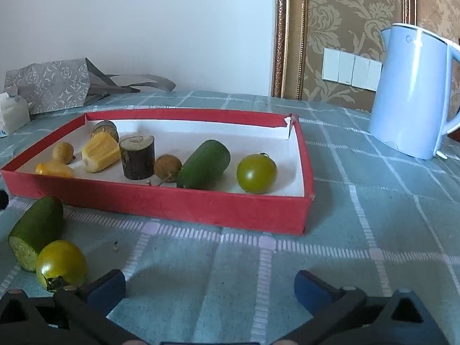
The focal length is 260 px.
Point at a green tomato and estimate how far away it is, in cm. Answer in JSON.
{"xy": [256, 170], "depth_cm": 21.0}
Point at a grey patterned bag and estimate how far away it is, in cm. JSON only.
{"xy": [71, 83], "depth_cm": 47.9}
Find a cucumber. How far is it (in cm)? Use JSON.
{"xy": [40, 226], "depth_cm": 15.8}
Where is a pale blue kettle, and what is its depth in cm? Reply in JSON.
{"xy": [413, 92], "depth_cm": 29.3}
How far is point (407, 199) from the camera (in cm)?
23.0
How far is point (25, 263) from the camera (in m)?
0.150
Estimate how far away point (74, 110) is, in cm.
48.8
